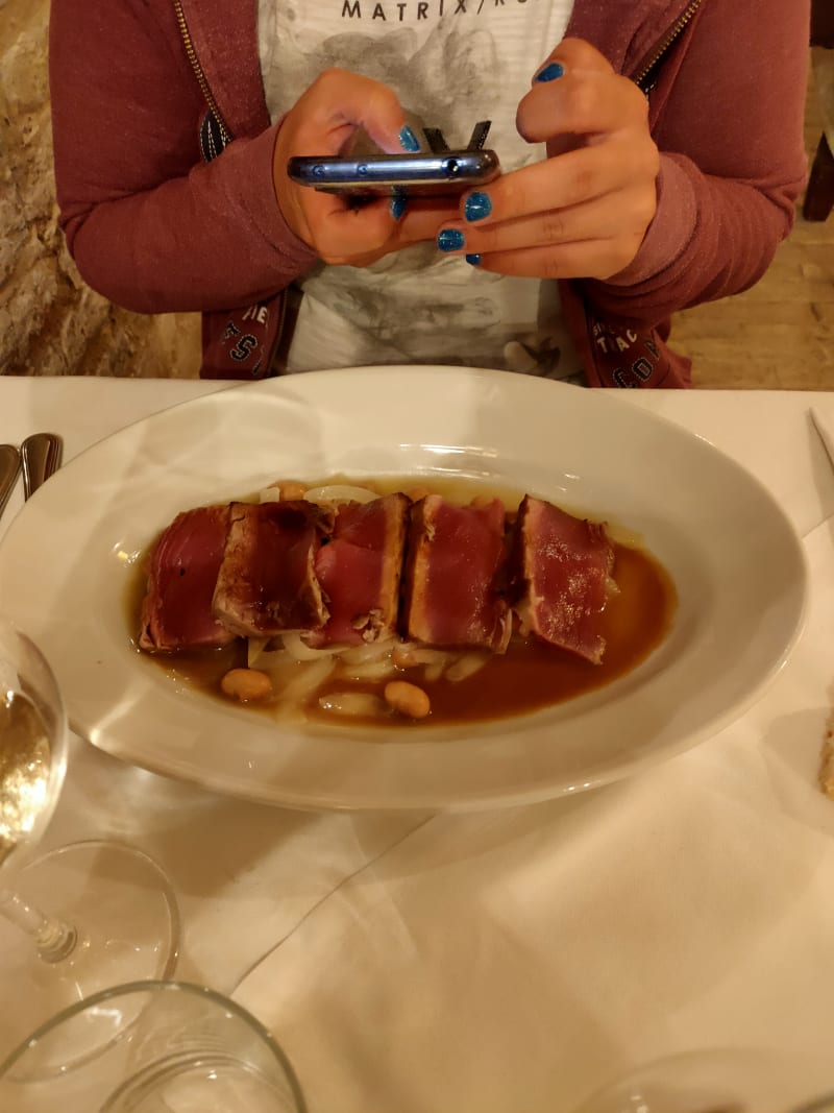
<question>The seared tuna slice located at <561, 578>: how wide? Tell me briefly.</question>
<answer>1.5 inches, roughly.</answer>
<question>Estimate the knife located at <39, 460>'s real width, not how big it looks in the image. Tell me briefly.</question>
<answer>Approximately 0.7 inches.</answer>
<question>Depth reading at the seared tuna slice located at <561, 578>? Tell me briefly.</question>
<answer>15.4 inches from the camera.</answer>
